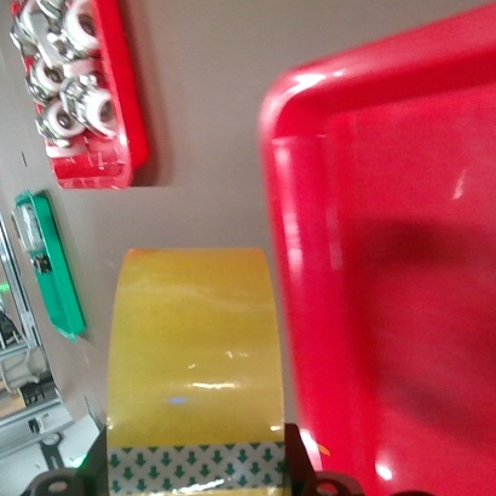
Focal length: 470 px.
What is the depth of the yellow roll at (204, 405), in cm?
13.9
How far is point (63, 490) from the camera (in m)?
0.116
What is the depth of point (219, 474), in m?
0.135
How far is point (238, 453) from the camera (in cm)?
13.6
